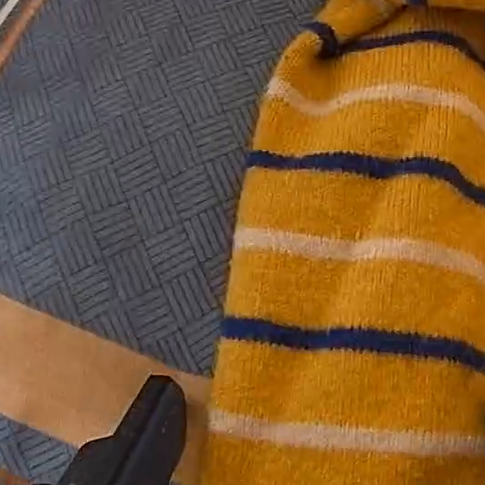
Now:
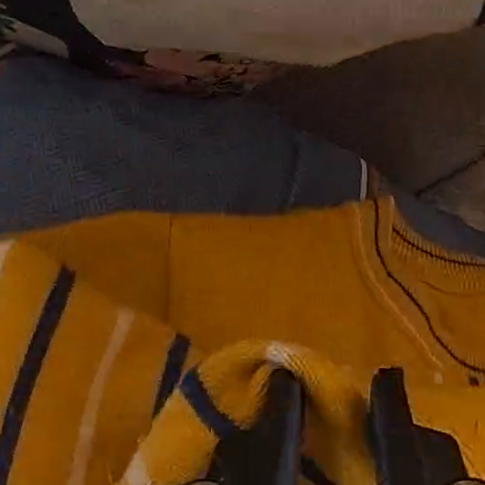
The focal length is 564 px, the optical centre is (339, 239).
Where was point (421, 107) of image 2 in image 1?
out of view
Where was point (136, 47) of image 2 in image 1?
out of view
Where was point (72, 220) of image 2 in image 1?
out of view
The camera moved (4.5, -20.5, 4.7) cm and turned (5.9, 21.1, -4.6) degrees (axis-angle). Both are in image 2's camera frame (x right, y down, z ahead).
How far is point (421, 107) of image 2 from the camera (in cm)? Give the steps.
In image 1: out of view, so can't triangulate
Depth ≈ 31.0 cm
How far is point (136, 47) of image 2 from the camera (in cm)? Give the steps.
In image 1: out of view, so can't triangulate
Depth ≈ 17.9 cm
